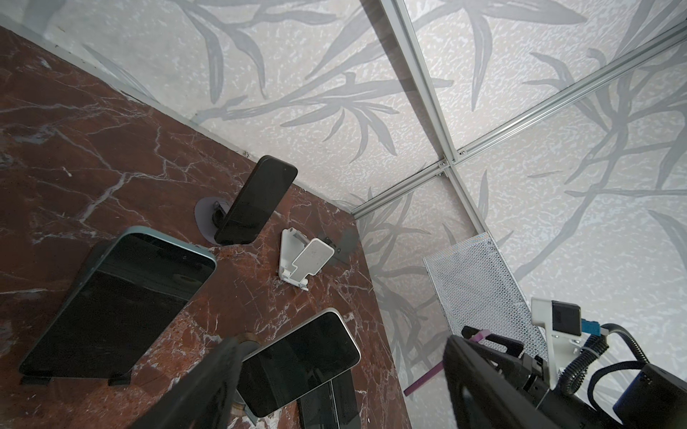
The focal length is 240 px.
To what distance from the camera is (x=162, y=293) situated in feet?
0.655

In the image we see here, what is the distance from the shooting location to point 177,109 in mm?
446

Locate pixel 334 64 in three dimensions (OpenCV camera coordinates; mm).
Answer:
(-15, -265, 458)

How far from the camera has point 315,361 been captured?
279mm

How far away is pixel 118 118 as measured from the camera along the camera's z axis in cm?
34.0

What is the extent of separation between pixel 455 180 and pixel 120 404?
2.700ft

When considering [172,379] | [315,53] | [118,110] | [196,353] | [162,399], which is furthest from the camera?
[315,53]

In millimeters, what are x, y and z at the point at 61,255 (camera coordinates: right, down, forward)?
(-280, 39, 240)

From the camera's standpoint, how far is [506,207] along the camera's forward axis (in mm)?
690

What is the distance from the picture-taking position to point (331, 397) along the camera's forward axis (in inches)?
17.25

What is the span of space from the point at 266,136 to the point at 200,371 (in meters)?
0.540

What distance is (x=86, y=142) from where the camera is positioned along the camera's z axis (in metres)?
0.296

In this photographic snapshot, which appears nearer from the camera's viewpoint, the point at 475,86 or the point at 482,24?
the point at 482,24

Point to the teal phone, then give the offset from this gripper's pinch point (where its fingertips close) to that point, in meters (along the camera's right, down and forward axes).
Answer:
(119, 300), offset (-0.172, 0.012, 0.092)

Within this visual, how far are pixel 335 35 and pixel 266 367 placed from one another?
18.91 inches

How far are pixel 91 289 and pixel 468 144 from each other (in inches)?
34.24

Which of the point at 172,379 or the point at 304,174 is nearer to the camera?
the point at 172,379

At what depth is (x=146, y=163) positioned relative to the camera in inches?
13.62
